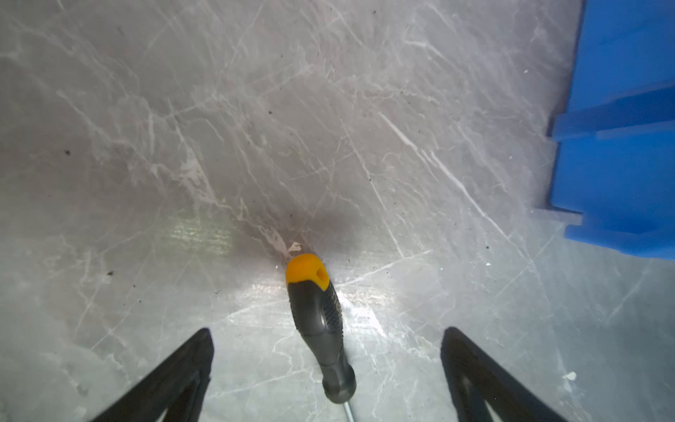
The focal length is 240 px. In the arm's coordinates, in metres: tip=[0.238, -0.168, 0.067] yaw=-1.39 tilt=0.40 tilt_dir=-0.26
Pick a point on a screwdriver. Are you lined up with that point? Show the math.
Screwdriver: pixel (315, 305)
Where the gripper would land: (318, 305)
Offset right in the image ~ -0.001 m
Offset up in the image ~ 0.000 m
Image right, in the arm's axes = (cos(yaw), sin(yaw)) = (cos(-1.39), sin(-1.39)) = (0.180, -0.984)
Image up, in the arm's axes = (-sin(yaw), cos(yaw)) = (0.984, 0.180)
Move = offset right * image right + offset up * image up = -0.001 * (0.180, -0.984) + 0.000 * (0.984, 0.180) = (0.000, 0.001) m
New position = tip + move = (0.238, -0.168) + (0.000, 0.001) = (0.238, -0.167) m
Length of the move = sqrt(0.000**2 + 0.001**2) = 0.001 m
Lined up (within 0.02 m)? 0.001 < 0.02, so yes
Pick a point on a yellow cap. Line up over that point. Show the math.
Yellow cap: pixel (306, 268)
Where the gripper would land: (318, 305)
Offset right in the image ~ -0.005 m
Offset up in the image ~ 0.017 m
Image right, in the arm's axes = (cos(yaw), sin(yaw)) = (cos(-1.39), sin(-1.39)) = (0.180, -0.984)
Image up, in the arm's axes = (-sin(yaw), cos(yaw)) = (0.984, 0.180)
Move = offset right * image right + offset up * image up = -0.005 * (0.180, -0.984) + 0.017 * (0.984, 0.180) = (0.016, 0.008) m
New position = tip + move = (0.238, -0.168) + (0.016, 0.008) = (0.254, -0.160) m
Length of the move = sqrt(0.016**2 + 0.008**2) = 0.018 m
Already lined up (within 0.02 m)? 0.018 < 0.02, so yes
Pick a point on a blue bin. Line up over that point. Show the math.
Blue bin: pixel (610, 74)
Where the gripper would land: (318, 305)
Offset right in the image ~ 0.173 m
Offset up in the image ~ 0.117 m
Image right, in the arm's axes = (cos(yaw), sin(yaw)) = (cos(-1.39), sin(-1.39)) = (0.180, -0.984)
Image up, in the arm's axes = (-sin(yaw), cos(yaw)) = (0.984, 0.180)
Move = offset right * image right + offset up * image up = 0.173 * (0.180, -0.984) + 0.117 * (0.984, 0.180) = (0.146, -0.149) m
New position = tip + move = (0.238, -0.168) + (0.146, -0.149) = (0.384, -0.317) m
Length of the move = sqrt(0.146**2 + (-0.149)**2) = 0.209 m
Already lined up (within 0.02 m)? 0.209 >= 0.02, so no
